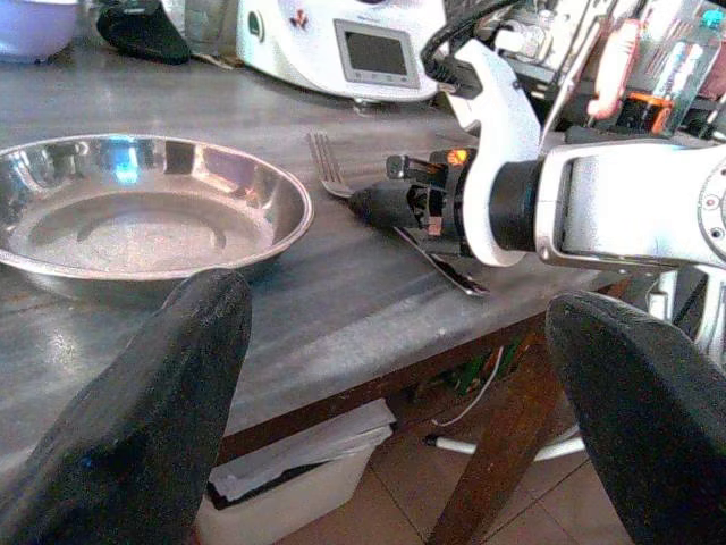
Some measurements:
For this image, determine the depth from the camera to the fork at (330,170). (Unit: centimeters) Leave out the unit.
37.8
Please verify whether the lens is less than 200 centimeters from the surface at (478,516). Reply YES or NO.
YES
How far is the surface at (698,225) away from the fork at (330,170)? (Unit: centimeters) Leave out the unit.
26.6
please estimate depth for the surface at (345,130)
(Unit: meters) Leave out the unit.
0.499
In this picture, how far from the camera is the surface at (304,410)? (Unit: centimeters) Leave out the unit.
18.8
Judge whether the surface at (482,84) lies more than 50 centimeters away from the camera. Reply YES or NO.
NO
